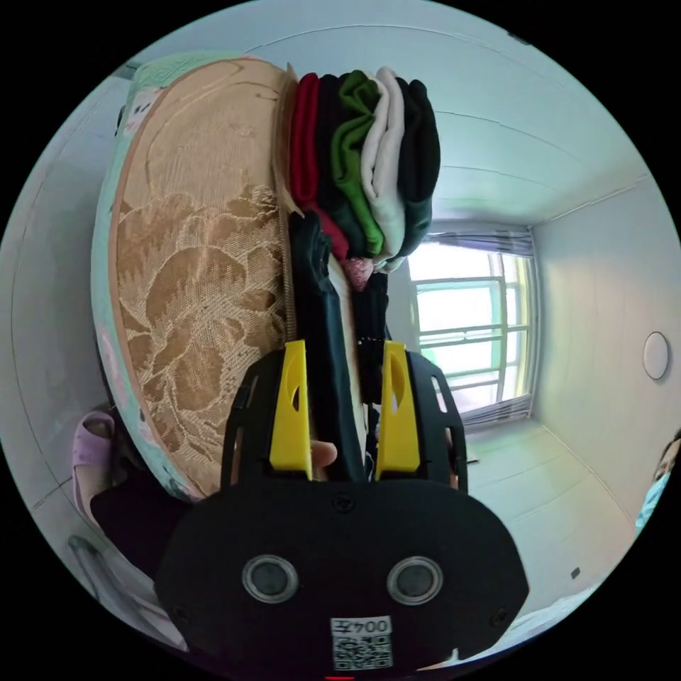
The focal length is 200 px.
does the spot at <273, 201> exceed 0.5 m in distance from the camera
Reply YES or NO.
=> NO
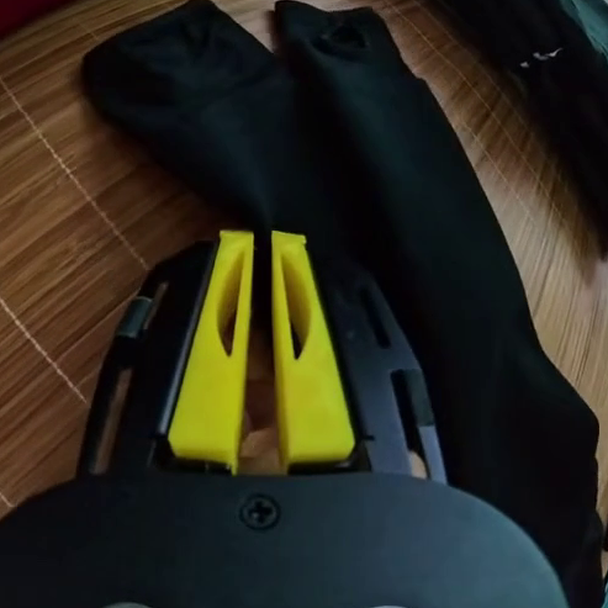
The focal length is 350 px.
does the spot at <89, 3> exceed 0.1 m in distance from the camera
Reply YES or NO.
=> YES
